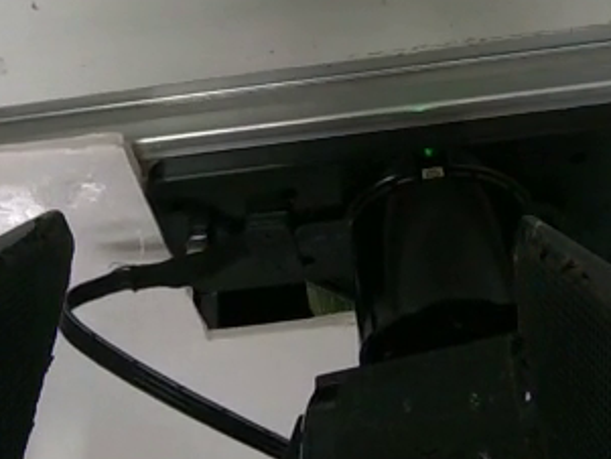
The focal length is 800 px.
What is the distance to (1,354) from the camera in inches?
4.73

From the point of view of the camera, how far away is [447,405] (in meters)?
0.191

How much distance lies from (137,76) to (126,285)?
81mm

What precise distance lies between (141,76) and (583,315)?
0.177 meters

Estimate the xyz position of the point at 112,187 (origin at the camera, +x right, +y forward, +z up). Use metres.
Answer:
(-0.068, 0.281, 0.015)

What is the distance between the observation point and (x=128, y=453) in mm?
468

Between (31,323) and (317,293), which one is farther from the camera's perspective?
(317,293)

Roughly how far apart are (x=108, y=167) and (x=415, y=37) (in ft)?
0.369

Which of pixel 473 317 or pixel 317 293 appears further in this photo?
pixel 317 293

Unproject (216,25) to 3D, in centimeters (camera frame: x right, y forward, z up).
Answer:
(-2.7, 23.4, 6.1)

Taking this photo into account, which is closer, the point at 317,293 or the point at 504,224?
the point at 504,224

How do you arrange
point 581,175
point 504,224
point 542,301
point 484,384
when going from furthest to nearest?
point 581,175 → point 504,224 → point 484,384 → point 542,301

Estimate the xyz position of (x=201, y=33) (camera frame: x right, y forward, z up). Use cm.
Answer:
(-3.1, 23.6, 5.9)

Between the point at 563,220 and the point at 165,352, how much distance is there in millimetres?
189

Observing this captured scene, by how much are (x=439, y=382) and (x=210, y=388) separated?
9.02 inches

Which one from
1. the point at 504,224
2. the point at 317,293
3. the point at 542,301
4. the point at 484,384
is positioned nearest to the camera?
the point at 542,301

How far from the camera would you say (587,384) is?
0.356 feet

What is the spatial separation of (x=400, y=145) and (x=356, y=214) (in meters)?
0.030

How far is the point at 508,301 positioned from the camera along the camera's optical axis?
0.777 ft

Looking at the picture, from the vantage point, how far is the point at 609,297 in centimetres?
10.3

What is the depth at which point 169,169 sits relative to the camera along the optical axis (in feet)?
0.913

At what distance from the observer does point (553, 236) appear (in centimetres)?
13.1

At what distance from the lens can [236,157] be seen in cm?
27.4
